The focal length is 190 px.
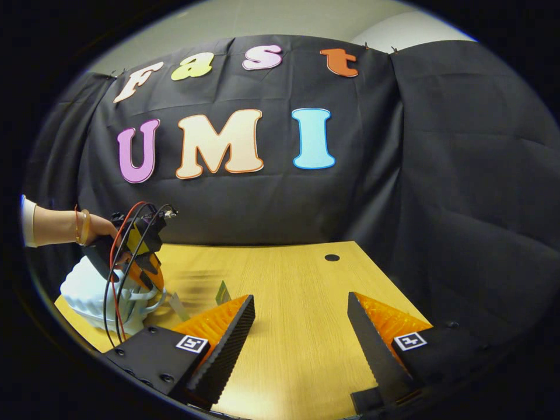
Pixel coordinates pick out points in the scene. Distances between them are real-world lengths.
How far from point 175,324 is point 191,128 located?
787 mm

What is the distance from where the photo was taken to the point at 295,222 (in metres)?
0.749

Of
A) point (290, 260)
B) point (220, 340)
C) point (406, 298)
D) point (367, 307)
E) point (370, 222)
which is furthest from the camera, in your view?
point (370, 222)

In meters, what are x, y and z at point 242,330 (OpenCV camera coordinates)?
(-0.029, 0.095, 0.104)

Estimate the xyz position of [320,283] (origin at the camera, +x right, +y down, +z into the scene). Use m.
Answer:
(0.112, 0.237, 0.485)

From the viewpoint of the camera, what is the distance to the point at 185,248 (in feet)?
2.304

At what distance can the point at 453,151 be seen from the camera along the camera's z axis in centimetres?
46.9

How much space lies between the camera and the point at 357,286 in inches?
17.65

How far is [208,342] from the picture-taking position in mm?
70

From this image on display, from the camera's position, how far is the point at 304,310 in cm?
37.7

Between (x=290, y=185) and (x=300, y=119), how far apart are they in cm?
32.3

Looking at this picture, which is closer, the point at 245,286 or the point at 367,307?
the point at 367,307

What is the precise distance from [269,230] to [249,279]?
273 mm

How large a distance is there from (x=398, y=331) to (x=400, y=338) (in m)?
0.015

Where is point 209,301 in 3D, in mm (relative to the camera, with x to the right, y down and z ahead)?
(-189, 263, 405)

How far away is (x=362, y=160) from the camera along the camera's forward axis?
72.6 centimetres

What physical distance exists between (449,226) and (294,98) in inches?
35.44

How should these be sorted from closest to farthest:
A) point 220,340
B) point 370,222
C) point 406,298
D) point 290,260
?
point 220,340, point 406,298, point 290,260, point 370,222

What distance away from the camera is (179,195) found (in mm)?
694

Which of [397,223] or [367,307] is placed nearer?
[367,307]

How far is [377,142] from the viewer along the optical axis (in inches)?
28.71

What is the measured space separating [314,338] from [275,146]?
72.1cm
